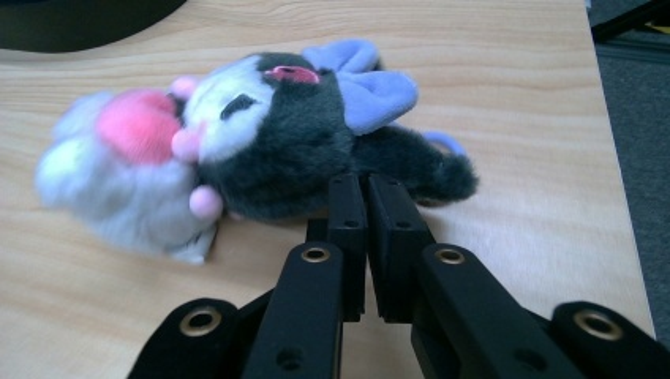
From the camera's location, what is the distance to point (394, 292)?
7.7cm

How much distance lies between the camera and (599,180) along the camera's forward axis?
13.2 cm

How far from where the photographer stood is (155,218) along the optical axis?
11.0 centimetres

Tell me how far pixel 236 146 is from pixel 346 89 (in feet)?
0.129

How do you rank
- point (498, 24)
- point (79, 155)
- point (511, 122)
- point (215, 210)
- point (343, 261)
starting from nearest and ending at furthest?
point (343, 261), point (79, 155), point (215, 210), point (511, 122), point (498, 24)

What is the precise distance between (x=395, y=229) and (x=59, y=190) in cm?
9.0

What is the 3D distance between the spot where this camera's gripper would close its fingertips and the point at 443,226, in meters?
0.037

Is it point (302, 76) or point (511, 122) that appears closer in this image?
point (302, 76)

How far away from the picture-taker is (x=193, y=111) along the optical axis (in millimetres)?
111

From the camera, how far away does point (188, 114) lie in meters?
0.112

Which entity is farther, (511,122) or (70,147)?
(511,122)

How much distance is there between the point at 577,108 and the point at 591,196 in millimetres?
46

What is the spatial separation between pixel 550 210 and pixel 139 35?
246mm

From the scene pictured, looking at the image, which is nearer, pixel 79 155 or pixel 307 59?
pixel 79 155

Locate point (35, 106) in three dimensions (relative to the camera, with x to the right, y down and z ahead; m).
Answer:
(-0.167, -0.046, 0.190)

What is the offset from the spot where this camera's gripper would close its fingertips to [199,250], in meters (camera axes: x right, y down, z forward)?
(-0.059, 0.016, 0.016)

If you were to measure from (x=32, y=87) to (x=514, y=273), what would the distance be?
0.267m

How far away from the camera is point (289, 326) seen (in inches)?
2.07

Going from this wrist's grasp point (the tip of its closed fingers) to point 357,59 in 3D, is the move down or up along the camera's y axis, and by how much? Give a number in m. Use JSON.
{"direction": "up", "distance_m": 0.053}

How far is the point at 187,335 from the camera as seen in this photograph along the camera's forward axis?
2.15 inches

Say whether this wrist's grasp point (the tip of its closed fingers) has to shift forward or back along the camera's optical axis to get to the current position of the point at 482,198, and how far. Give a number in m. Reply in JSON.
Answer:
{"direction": "forward", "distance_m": 0.021}

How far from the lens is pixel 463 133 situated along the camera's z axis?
151 mm

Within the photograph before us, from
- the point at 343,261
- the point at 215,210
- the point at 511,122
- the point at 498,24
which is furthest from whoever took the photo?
the point at 498,24

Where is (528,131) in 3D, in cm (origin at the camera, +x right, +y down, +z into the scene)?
(8.4, -2.5, 14.8)

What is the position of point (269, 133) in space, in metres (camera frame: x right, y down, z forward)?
(-0.019, -0.016, 0.101)

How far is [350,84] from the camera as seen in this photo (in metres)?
0.113
